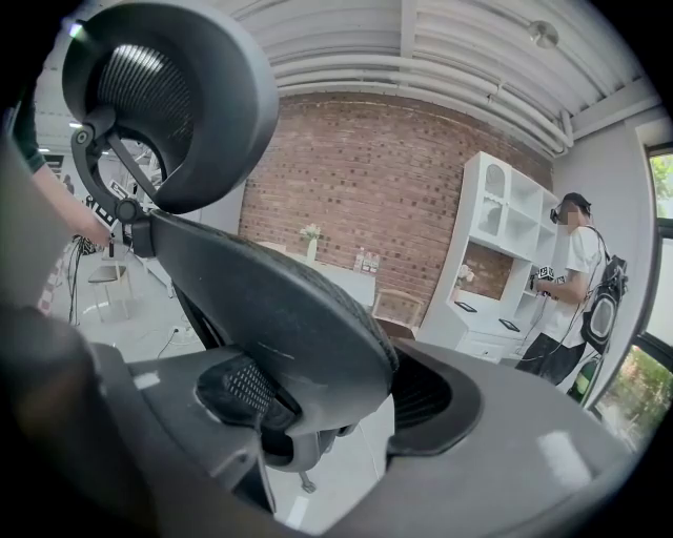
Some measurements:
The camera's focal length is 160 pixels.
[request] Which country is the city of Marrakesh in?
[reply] Morocco
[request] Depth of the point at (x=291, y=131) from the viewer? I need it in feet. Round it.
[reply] 4 feet
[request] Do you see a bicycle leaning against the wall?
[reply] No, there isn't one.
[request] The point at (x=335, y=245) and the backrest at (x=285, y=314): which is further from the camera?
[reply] the point at (x=335, y=245)
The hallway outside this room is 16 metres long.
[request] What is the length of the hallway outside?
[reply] 16 metres
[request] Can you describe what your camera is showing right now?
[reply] A dark office chair with a headrest fills the foreground of a bright room with a brick wall, white furniture and a person in a white shirt standing on the right.
